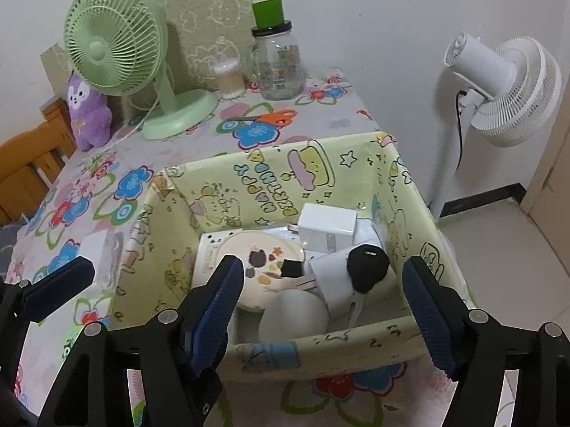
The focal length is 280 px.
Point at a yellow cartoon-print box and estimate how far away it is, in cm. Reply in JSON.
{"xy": [260, 188], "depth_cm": 22.9}
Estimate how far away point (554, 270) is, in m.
0.857
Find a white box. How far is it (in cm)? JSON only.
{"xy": [325, 227], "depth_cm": 21.8}
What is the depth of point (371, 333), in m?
0.108
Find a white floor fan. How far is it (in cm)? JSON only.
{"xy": [513, 82], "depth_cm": 47.0}
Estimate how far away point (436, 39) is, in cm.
59.3
